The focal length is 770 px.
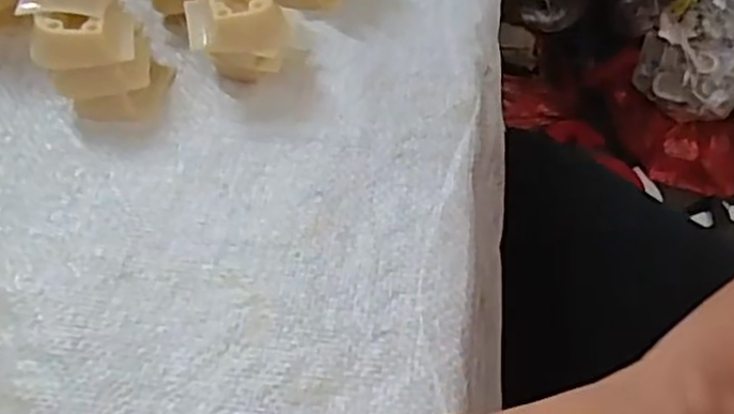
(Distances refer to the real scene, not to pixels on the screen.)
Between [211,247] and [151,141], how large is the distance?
0.073 metres

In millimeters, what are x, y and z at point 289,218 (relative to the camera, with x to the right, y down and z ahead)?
(-33, 4, 342)

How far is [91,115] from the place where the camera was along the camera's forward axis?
38.9 centimetres

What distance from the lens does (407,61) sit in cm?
39.5

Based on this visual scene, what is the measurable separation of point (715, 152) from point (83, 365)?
3.723ft

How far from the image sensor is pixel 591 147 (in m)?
1.274

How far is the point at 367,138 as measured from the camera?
364mm

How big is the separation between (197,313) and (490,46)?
0.680ft

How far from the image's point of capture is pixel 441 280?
314mm

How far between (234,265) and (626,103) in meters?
1.093

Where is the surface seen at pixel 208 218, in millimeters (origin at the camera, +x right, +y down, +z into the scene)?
(-68, 4, 345)

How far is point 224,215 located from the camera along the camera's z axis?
0.346 meters

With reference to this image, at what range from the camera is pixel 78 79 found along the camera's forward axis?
1.218ft

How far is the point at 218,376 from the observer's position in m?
0.299

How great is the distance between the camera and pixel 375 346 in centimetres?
30.0

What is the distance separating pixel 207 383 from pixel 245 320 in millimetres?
28

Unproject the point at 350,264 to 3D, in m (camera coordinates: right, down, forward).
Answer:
(-0.005, 0.023, 0.324)
